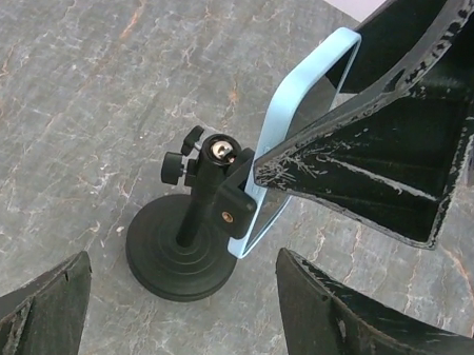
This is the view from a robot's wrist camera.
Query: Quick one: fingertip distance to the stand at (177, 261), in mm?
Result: 247 millimetres
